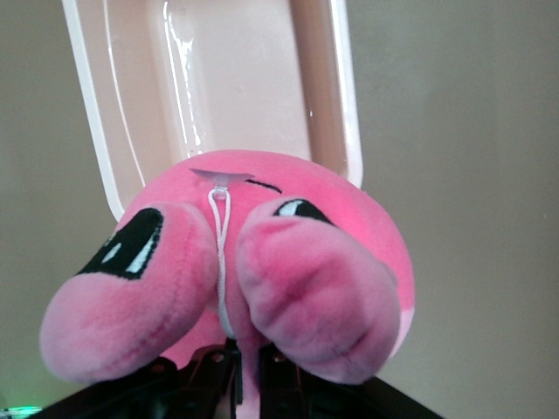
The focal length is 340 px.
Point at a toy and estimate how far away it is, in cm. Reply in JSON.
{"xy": [253, 248], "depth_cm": 11.6}
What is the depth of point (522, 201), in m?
0.424
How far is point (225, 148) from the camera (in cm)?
43.6
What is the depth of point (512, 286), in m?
0.444
